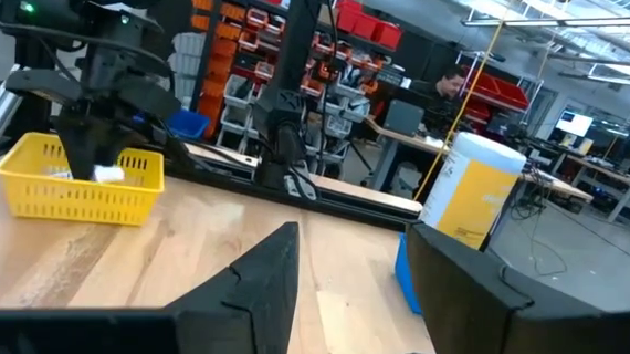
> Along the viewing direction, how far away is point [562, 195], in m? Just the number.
2.5
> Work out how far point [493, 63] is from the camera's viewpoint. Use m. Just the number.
4.6
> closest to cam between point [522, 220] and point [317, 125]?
point [317, 125]
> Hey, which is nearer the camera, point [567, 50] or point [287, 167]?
point [287, 167]
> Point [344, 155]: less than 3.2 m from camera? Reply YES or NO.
YES
